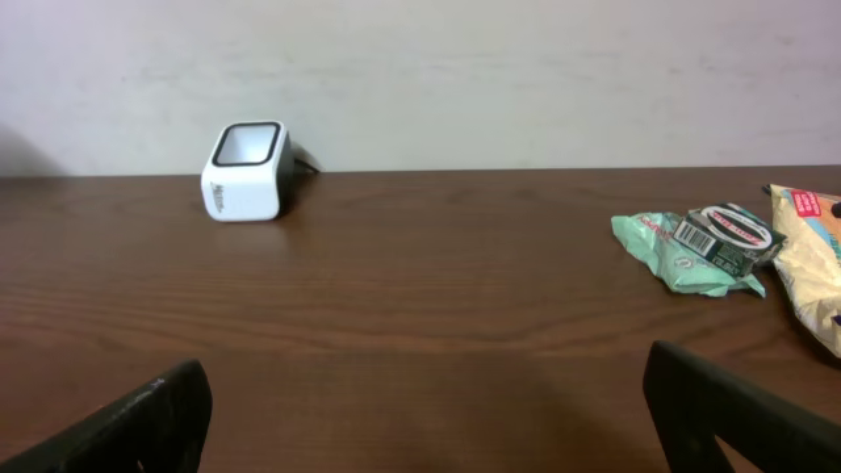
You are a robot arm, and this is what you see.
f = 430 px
Question: Is the mint-green packet leftward or rightward of the gripper?
Answer: right

Question: In gripper-forward terms, how far away is the mint-green packet from the tips in centimeters? Digits only.
Answer: 29.6

